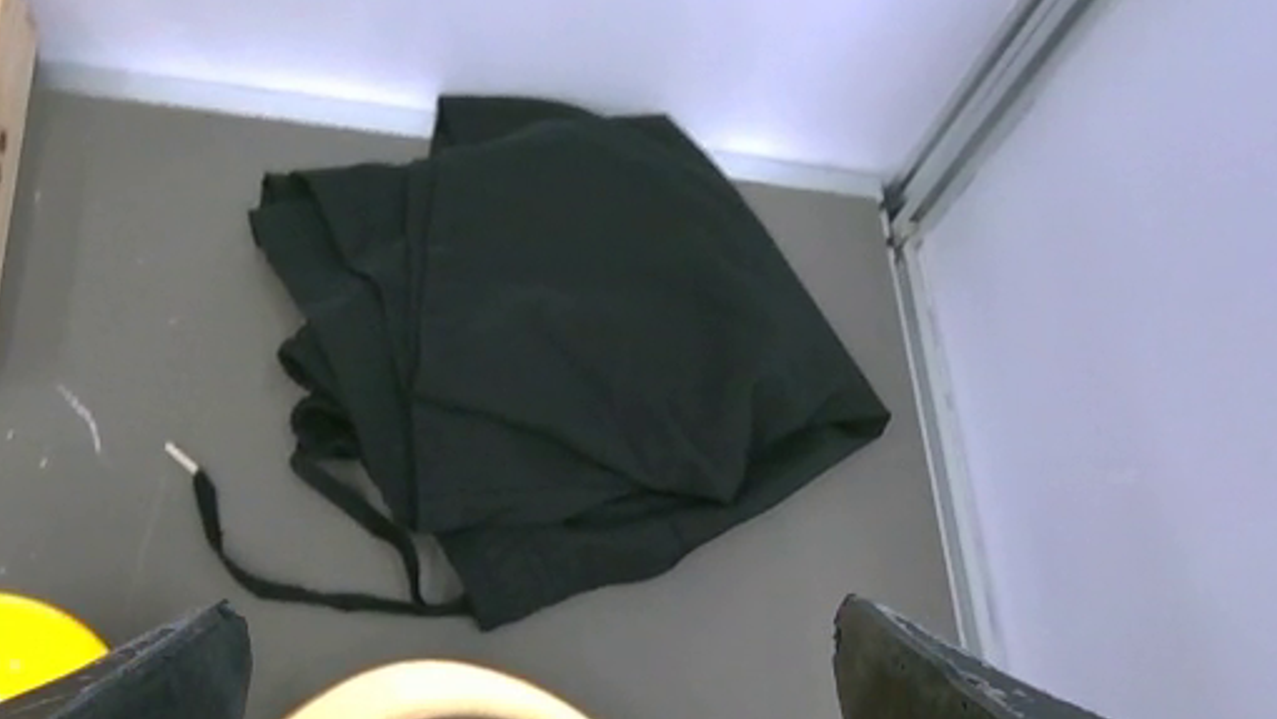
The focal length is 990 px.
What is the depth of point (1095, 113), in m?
0.49
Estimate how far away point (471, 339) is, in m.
0.43
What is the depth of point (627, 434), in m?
0.45
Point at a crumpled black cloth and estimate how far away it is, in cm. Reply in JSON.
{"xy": [567, 341], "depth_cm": 45.8}
